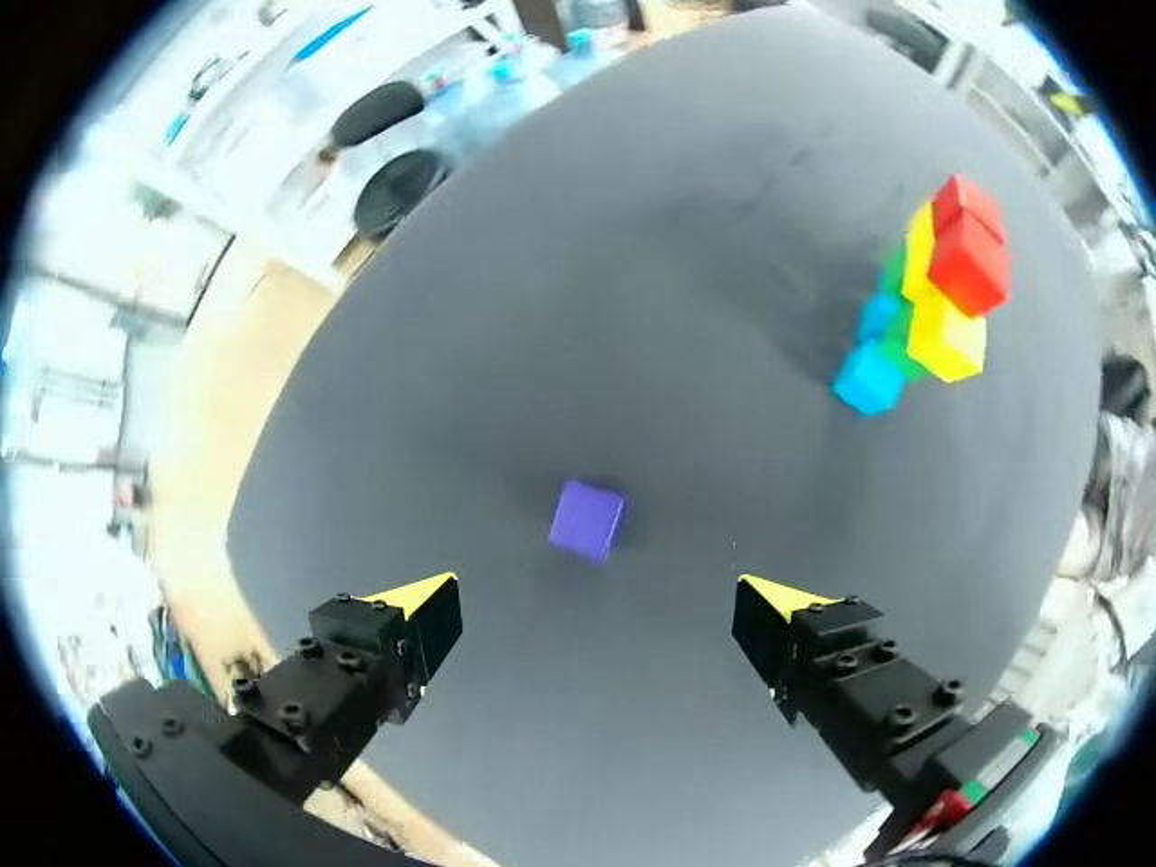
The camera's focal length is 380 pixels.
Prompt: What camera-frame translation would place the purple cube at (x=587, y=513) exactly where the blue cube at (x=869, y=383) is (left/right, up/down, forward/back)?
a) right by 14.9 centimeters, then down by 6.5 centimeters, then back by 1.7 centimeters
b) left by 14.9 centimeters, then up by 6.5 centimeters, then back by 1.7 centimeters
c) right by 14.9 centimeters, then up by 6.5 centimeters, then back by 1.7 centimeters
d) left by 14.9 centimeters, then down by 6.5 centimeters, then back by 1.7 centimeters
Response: c

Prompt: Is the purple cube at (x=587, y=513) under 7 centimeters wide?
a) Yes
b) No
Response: a

